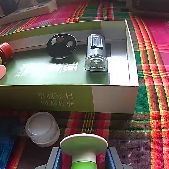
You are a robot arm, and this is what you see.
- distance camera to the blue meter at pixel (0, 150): 123 millimetres
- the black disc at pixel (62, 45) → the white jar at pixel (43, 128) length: 136 millimetres
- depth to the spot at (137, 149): 121 millimetres
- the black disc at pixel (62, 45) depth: 230 millimetres
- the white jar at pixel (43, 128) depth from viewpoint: 130 millimetres
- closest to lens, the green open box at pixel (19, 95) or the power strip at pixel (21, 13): the green open box
